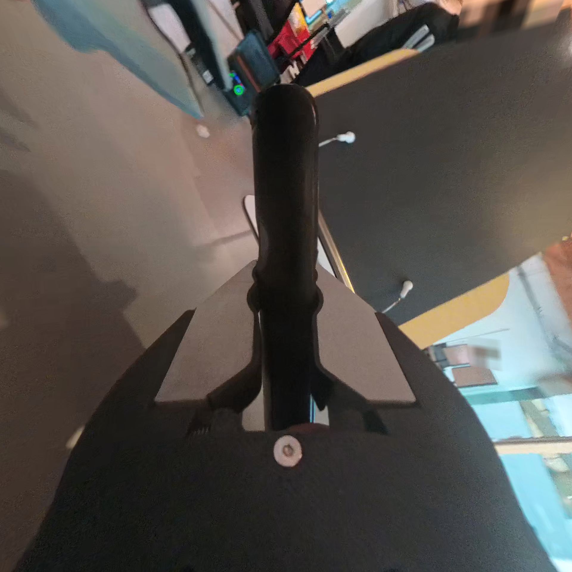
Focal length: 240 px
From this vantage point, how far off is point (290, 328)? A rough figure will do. 4 inches, roughly.
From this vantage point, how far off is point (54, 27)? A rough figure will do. 4 inches, roughly.
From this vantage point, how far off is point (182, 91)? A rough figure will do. 5 inches, roughly.
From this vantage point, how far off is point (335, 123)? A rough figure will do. 11 inches, roughly.
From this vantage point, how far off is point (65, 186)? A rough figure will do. 6 inches, roughly.
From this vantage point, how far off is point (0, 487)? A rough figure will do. 4 inches, roughly.
